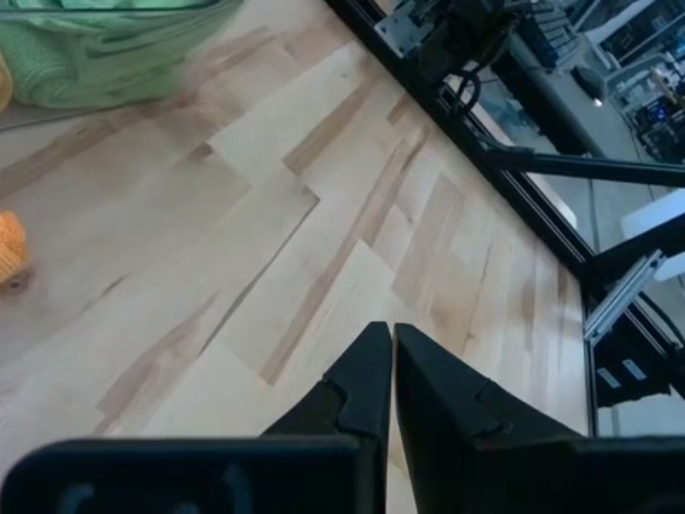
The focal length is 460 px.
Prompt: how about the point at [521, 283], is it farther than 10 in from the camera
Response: Yes

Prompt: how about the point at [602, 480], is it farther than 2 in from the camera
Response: No

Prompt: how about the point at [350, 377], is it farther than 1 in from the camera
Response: Yes

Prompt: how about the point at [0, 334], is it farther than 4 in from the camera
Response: Yes

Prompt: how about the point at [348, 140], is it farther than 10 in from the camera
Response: Yes

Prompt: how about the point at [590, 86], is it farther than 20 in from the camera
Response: Yes

